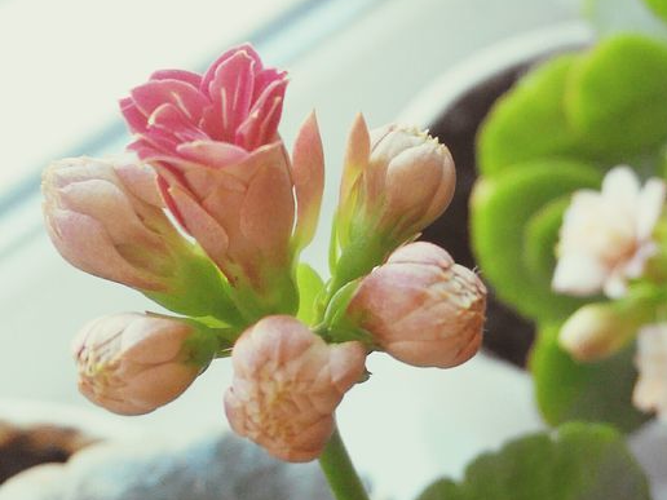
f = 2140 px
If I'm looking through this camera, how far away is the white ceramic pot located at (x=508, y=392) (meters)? about 0.363 m
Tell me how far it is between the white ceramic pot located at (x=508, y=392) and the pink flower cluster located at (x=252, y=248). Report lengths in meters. about 0.167 m
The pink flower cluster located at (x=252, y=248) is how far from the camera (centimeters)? about 20.0 cm
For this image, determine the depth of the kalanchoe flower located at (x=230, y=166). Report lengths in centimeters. about 19.3 cm
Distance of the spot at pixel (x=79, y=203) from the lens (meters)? about 0.201 m
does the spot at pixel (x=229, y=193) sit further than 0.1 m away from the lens yes
